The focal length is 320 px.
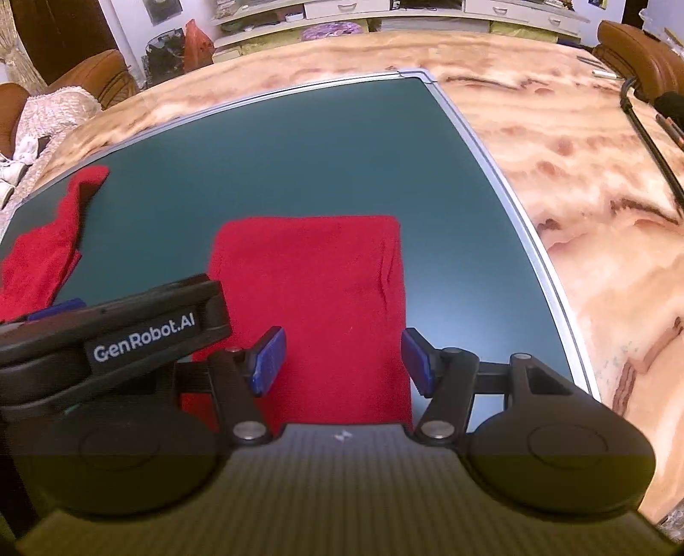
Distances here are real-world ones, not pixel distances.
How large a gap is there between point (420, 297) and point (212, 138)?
318mm

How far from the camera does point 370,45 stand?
47.5 cm

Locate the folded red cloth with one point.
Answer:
(312,300)

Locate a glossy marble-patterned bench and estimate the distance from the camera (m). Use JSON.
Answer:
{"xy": [577, 180], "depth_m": 0.274}

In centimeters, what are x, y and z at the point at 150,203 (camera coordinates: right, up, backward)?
(-22.5, 7.6, -30.7)

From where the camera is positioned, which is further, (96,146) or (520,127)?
(96,146)

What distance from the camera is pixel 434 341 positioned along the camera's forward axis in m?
0.20

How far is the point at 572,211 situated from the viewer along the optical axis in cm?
25.4

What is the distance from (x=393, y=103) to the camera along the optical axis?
13.53 inches

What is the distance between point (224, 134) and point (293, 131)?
97 millimetres

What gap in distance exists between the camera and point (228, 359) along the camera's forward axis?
0.09m

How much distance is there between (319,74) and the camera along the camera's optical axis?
425mm

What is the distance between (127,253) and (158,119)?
29.7 cm

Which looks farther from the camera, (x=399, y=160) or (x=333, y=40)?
(x=333, y=40)

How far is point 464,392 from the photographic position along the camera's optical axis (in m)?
0.07

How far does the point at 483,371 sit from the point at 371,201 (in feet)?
0.66

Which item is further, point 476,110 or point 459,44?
point 459,44

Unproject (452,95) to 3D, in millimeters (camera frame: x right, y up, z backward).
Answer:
(142, 235, -362)

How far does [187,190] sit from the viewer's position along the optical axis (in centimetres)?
30.7
